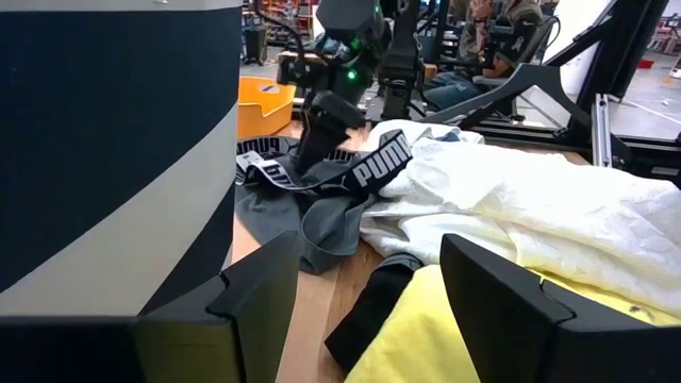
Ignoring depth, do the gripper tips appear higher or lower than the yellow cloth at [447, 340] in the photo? Higher.
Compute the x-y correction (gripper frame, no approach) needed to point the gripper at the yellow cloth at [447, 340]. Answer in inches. 2.0in right, 3.7in down.
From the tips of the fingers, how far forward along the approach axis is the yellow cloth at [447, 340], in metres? 0.064m.
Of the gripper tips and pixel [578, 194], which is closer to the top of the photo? Pixel [578, 194].
